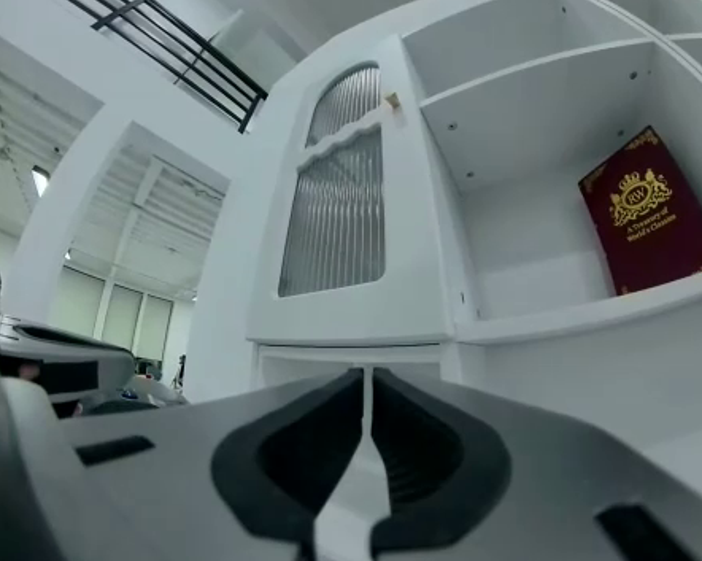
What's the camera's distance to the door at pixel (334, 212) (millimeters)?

323 millimetres.

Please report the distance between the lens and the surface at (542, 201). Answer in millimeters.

365 millimetres.

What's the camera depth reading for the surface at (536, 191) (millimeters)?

374 millimetres.

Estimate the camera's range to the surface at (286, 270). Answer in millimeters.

350 millimetres.

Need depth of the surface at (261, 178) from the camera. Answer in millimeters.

1188 millimetres.

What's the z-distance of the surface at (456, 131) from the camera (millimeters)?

321 millimetres.

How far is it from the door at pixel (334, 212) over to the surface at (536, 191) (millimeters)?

400 millimetres.

